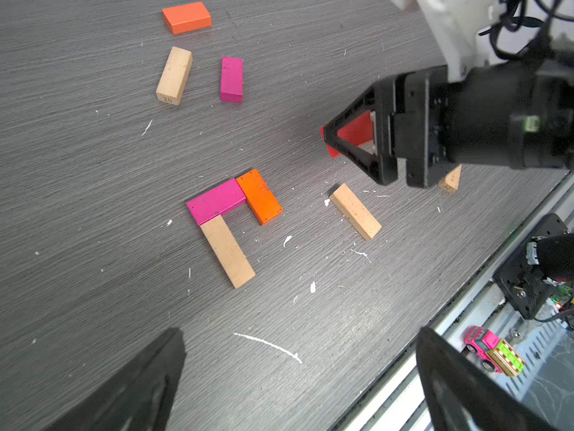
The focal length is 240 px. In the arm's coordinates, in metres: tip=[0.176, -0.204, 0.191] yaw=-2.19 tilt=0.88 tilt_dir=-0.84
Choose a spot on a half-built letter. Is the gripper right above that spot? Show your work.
Half-built letter: pixel (216, 202)
Going straight down, the gripper lands at: (251, 323)
Gap right in the picture ~ -0.048 m
Gap up in the picture ~ 0.118 m
Picture right, in the arm's axes = (cos(yaw), sin(yaw)) = (cos(-2.19), sin(-2.19)) = (-0.580, -0.814)
Picture up, in the arm's axes = (-sin(yaw), cos(yaw)) = (0.814, -0.580)
Move = gap right * picture right + gap up * picture up = -0.048 * (-0.580, -0.814) + 0.118 * (0.814, -0.580) = (0.124, -0.029) m
Goal = tip + move = (0.176, -0.204) + (0.124, -0.029) = (0.300, -0.233) m
Distance to move = sqrt(0.124**2 + (-0.029)**2) = 0.127 m
Lined up (within 0.02 m)? 0.127 >= 0.02, so no
